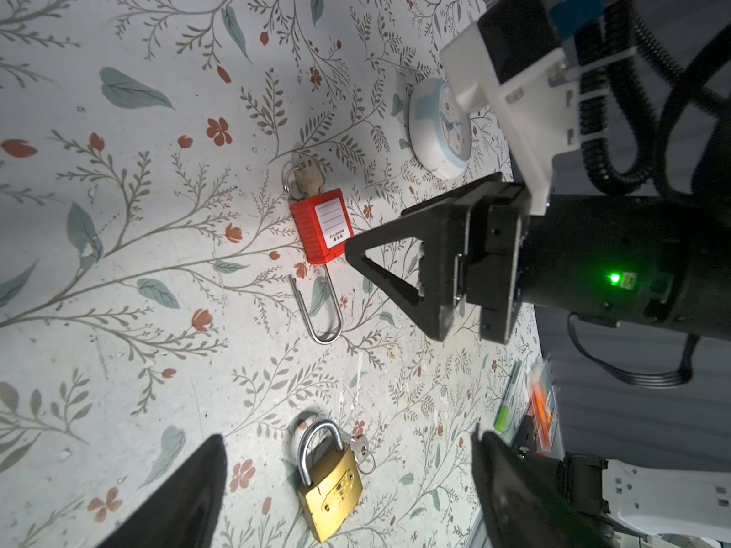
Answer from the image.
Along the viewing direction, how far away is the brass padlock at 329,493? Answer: ~21.4 centimeters.
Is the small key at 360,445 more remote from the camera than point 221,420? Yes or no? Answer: Yes.
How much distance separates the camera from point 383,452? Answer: ~28.7 centimeters.
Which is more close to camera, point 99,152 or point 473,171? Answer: Point 99,152.
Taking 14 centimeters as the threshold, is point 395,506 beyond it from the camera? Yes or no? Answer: Yes.
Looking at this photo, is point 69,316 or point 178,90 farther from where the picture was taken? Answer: Point 178,90.
